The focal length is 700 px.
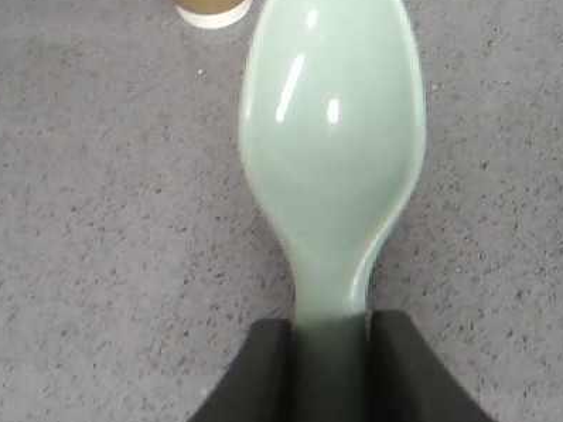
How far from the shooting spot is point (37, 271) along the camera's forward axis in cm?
44.0

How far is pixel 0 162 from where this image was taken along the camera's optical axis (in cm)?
47.9

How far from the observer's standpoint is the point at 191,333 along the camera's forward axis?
1.355 feet

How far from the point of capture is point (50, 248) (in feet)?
1.464

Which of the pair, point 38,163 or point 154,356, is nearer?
point 154,356

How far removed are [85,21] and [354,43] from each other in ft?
1.358

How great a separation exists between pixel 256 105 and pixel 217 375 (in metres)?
0.269

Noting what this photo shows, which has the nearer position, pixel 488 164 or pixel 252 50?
pixel 252 50

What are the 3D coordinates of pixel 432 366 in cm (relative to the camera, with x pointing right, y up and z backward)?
(2.1, -2.2, -9.7)

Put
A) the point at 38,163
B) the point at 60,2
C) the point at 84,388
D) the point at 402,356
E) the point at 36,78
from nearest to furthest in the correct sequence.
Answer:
the point at 402,356 → the point at 84,388 → the point at 38,163 → the point at 36,78 → the point at 60,2

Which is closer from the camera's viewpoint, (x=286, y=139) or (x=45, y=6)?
(x=286, y=139)

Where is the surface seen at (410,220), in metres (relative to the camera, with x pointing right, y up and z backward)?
(0.081, -0.006, -0.432)

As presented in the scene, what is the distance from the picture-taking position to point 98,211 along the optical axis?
0.455m

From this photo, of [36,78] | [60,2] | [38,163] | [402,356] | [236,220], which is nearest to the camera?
[402,356]

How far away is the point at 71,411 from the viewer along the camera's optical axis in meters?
0.400

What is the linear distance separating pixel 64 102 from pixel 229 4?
13.5 cm

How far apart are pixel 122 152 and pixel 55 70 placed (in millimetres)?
91

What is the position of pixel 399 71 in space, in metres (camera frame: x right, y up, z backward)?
(0.028, 0.033, -0.163)

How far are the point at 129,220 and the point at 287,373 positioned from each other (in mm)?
358

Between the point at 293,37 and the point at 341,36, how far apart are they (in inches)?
0.46

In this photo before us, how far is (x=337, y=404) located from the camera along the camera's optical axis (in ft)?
0.363

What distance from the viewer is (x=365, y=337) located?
117mm

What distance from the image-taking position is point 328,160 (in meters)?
0.150
